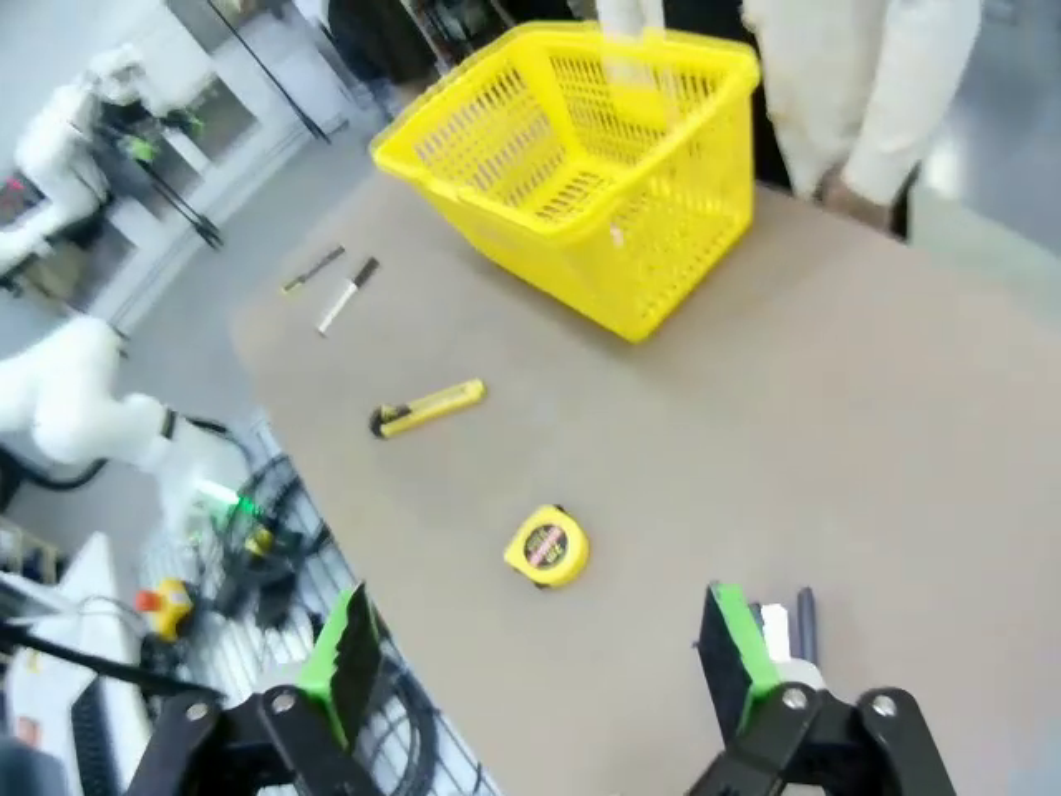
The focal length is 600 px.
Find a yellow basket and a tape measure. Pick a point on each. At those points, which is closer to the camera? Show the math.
Yellow basket: at (584, 153), depth ≈ 72.4 cm
Tape measure: at (547, 548), depth ≈ 47.6 cm
Compare the depths: 47.6 < 72.4
Answer: tape measure
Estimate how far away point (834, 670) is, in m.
0.351
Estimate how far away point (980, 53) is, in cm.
164.5
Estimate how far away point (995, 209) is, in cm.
136.2
